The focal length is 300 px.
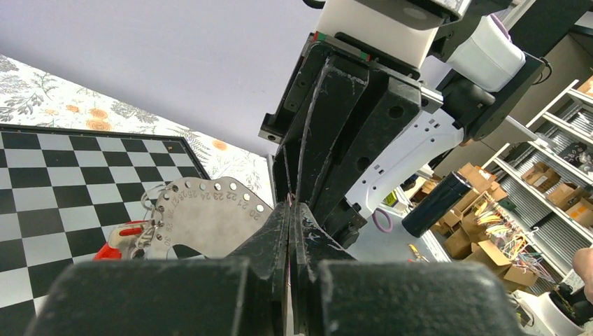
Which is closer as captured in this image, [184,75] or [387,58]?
[387,58]

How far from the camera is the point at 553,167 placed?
3.42 meters

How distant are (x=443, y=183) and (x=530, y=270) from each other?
253.4cm

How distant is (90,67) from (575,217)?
4240 mm

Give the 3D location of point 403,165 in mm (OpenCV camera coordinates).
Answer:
(161, -9, 457)

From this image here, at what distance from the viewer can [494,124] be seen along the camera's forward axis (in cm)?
43.3

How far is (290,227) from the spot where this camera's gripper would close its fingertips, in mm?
43

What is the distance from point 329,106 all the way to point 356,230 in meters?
0.35

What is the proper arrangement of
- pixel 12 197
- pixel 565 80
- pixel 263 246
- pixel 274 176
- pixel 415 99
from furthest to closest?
pixel 565 80, pixel 12 197, pixel 274 176, pixel 415 99, pixel 263 246

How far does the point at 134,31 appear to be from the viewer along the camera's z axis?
57.0cm

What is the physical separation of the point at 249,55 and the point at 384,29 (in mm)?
534

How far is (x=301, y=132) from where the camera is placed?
0.19 metres

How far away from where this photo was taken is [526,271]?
2536 millimetres

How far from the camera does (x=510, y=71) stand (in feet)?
1.23

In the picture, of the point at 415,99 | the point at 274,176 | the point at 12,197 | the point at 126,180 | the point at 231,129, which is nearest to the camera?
the point at 415,99

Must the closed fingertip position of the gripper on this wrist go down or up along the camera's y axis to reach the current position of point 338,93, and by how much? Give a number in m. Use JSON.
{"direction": "up", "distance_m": 0.056}

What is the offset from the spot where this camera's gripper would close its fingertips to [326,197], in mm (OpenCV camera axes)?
(18, -4, 24)

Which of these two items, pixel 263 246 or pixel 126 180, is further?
pixel 126 180

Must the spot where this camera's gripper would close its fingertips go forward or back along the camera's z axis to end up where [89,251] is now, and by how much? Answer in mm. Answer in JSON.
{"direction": "forward", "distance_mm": 182}

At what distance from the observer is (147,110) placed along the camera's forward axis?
0.66 metres

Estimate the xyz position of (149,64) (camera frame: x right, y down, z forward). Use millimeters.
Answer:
(-303, -218, 611)

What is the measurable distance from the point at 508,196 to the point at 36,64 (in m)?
4.48

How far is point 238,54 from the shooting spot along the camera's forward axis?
24.85 inches

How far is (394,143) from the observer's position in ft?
1.52

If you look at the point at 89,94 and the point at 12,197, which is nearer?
the point at 12,197

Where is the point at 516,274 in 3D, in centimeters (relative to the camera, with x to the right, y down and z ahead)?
(185.5, 87.2, 252.4)

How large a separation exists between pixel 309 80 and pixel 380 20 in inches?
1.83
